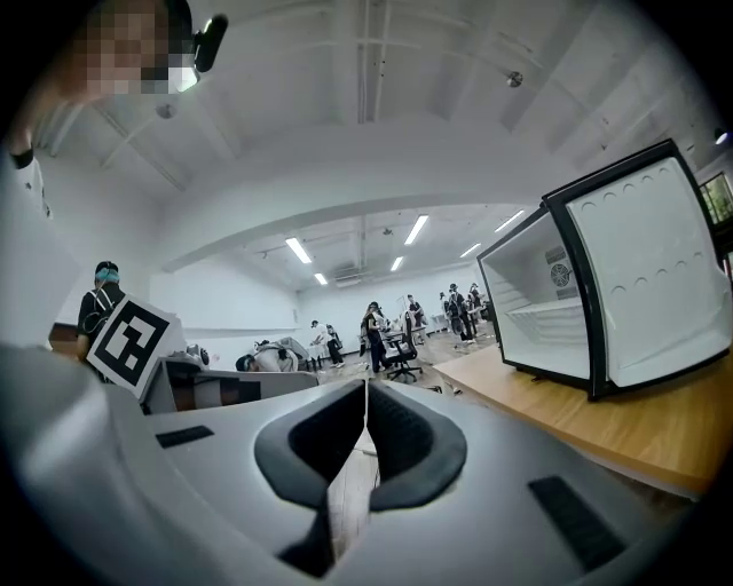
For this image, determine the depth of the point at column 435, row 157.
roughly 1.56 m
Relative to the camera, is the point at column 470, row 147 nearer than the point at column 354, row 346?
yes
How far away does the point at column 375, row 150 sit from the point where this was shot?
roughly 1.51 m
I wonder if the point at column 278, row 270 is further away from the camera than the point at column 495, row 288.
yes
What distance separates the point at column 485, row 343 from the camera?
roughly 3.06 m
